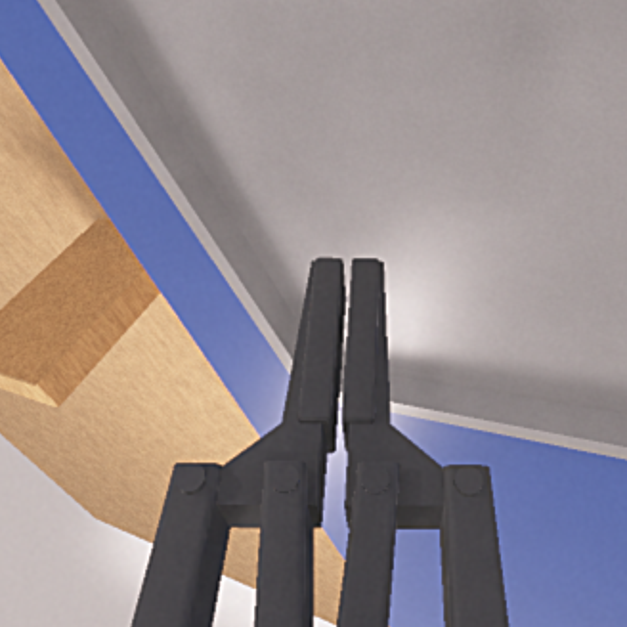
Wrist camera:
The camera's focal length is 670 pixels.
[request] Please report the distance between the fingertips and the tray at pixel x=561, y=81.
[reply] approximately 6.4 centimeters
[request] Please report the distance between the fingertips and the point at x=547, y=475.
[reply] approximately 17.5 centimeters
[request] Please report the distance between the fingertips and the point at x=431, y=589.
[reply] approximately 38.5 centimeters
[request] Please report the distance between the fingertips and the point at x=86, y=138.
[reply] approximately 15.5 centimeters
